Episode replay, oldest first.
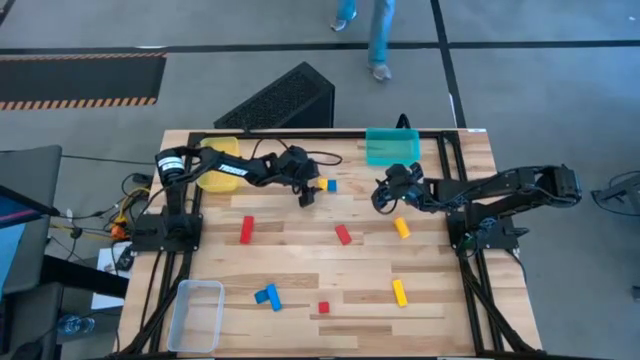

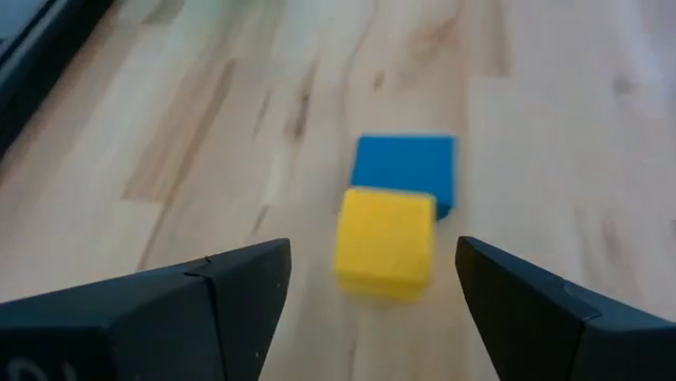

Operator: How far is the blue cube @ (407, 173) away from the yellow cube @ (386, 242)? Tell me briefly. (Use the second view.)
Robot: I'd say 33 mm.
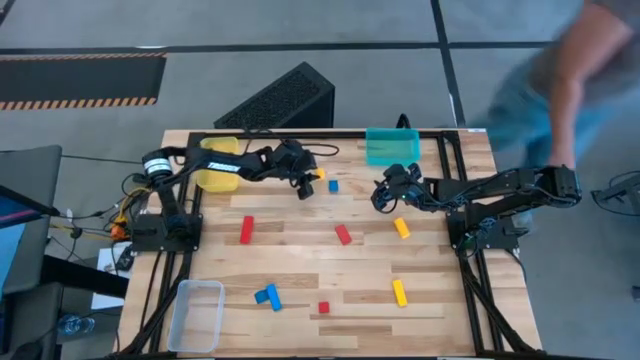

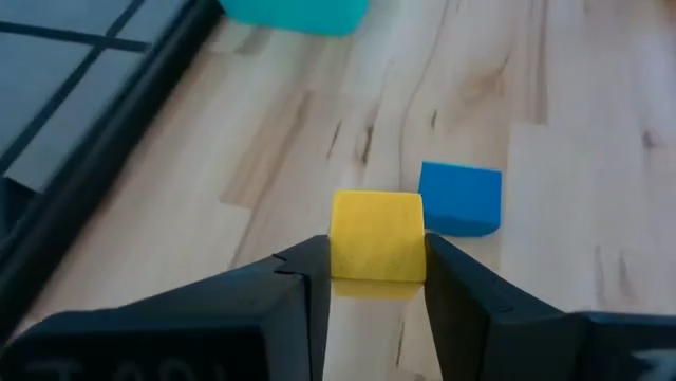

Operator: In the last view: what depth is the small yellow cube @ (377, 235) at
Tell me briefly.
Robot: Depth: 108 mm.
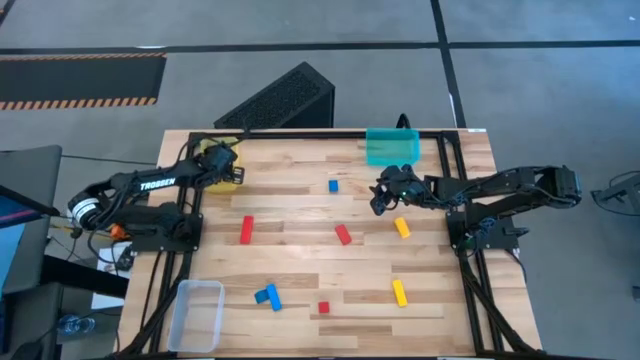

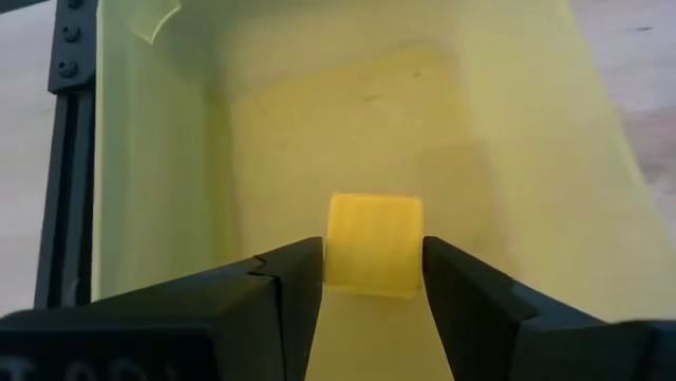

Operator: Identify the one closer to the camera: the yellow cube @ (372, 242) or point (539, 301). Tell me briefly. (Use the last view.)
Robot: Point (539, 301) is nearer the lens.
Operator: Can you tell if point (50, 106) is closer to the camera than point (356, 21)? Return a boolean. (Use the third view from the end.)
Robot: false
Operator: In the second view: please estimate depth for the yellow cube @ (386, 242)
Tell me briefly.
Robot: Maybe 106 mm.
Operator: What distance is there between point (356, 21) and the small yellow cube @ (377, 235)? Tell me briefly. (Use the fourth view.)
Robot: Just about 203 mm.
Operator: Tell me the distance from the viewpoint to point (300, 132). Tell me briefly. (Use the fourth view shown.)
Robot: Depth: 216 mm.
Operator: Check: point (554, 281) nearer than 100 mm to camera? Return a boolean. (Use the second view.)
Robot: true
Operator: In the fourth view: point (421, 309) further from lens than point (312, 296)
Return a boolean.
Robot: true
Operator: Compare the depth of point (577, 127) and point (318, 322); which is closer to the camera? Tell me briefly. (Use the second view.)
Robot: Looks like point (318, 322).
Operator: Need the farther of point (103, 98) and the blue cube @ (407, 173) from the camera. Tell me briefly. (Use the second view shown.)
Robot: Point (103, 98), I'd say.
